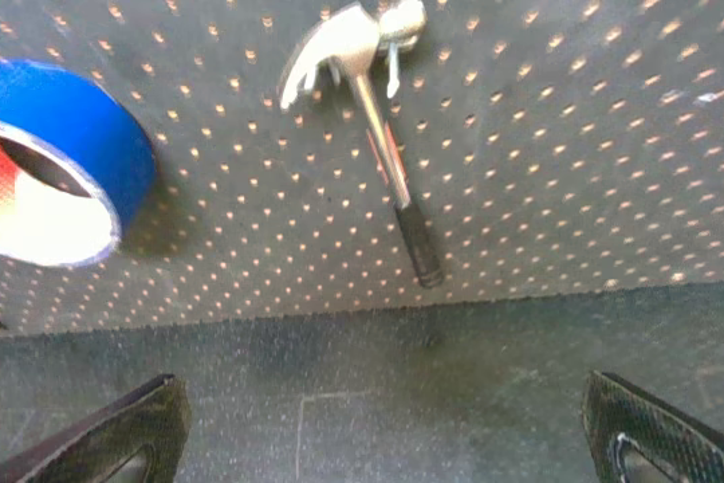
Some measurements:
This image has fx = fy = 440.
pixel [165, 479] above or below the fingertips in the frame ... Below.
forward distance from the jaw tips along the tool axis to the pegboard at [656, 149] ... 175 millimetres.
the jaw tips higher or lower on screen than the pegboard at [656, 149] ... Lower.
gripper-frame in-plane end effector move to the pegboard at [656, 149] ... Right by 151 millimetres, up by 4 millimetres.
